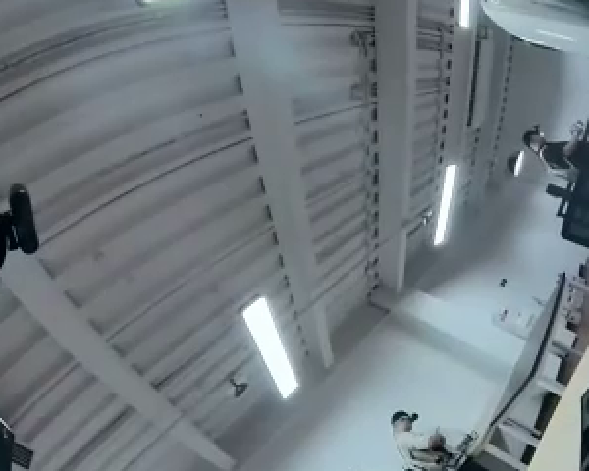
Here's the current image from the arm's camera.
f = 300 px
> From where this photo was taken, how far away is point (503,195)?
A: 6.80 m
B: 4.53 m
B: 4.53 m
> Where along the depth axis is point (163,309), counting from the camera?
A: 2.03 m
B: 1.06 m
A: 2.03 m
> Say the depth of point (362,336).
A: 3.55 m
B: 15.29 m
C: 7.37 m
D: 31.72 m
A: 3.55 m
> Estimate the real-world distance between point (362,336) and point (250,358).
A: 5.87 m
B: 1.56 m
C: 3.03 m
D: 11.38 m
B: 1.56 m
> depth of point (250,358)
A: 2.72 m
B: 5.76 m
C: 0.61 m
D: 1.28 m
A: 2.72 m
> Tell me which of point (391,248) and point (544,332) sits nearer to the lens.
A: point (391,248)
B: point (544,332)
B: point (544,332)
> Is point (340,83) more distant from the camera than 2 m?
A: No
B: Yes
B: Yes
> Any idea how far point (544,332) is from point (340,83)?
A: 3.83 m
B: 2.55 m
B: 2.55 m
